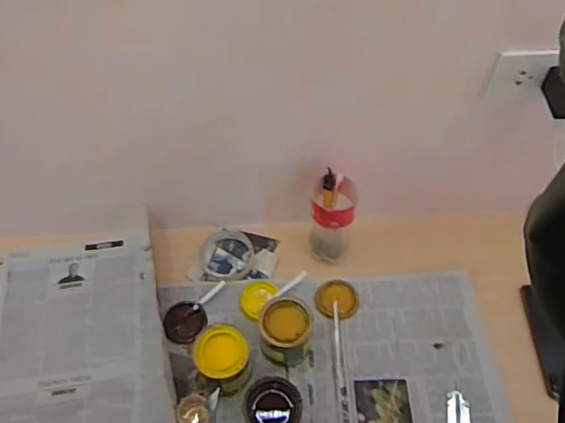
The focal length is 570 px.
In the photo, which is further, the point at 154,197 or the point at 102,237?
the point at 102,237

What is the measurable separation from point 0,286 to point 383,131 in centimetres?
62.6

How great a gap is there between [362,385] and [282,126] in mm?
373

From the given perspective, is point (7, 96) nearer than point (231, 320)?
Yes

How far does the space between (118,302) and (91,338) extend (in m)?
0.064

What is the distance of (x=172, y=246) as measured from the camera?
2.923 ft

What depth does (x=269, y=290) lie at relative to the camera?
859mm

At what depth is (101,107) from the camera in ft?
2.342

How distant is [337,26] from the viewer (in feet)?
2.218

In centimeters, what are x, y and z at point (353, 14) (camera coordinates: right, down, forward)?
(8.3, -23.2, 66.1)

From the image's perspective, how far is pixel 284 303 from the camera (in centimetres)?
77.7

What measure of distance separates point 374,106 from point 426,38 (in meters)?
0.122

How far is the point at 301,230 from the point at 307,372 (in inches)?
8.53

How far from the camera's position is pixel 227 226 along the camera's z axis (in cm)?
90.7

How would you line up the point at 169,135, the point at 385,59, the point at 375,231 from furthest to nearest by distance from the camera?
the point at 375,231
the point at 169,135
the point at 385,59

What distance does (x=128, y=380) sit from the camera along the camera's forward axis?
769 mm

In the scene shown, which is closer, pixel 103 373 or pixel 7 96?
pixel 7 96

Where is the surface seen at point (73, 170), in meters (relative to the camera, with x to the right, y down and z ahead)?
(-0.295, -0.058, 0.789)

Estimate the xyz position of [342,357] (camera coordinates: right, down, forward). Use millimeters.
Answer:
(84, 203, 804)

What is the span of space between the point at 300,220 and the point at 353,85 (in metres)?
0.241

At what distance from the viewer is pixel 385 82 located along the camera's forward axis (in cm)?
73.6

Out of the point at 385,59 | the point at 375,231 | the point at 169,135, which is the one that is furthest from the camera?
the point at 375,231

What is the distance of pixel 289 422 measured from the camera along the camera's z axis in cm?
69.6
